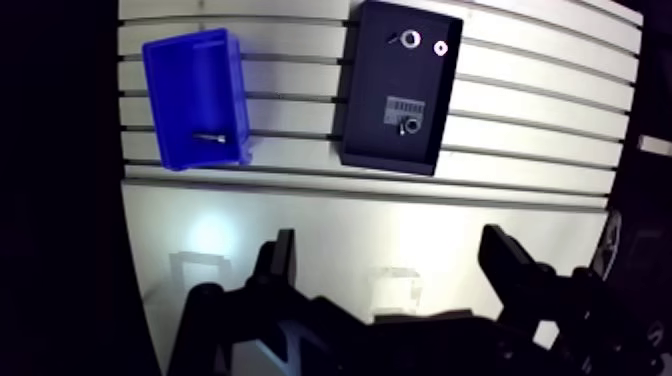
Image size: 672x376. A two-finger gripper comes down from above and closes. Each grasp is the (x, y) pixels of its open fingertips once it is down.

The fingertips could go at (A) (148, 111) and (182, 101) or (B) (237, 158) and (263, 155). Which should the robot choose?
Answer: A

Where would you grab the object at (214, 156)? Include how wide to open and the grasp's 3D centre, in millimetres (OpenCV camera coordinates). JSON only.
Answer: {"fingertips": [[215, 82], [257, 82]], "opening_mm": 50, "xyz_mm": [-98, -127, 424]}

